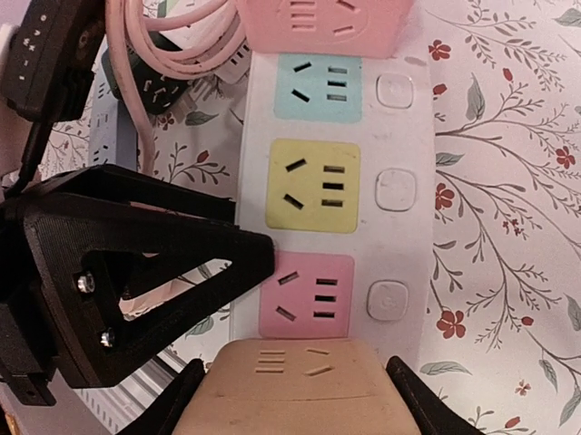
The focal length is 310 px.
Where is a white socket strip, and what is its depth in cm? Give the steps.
Location: (390, 244)
Edge pixels: (239, 183), (433, 189)
Size in the image = √((433 − 239)² + (189 − 183)²) = 194 px
Real size ≈ 7.5 cm
Depth = focal length × real size / size in the image = 310 × 7.5 / 194 = 12.0 cm
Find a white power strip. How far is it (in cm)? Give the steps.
Location: (338, 168)
Edge pixels: (241, 179), (433, 189)
Size in the image = √((433 − 241)² + (189 − 179)²) = 192 px
Real size ≈ 7.4 cm
Depth = focal length × real size / size in the image = 310 × 7.4 / 192 = 11.9 cm
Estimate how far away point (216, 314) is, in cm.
20.8
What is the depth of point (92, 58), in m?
0.092
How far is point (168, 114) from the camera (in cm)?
23.7
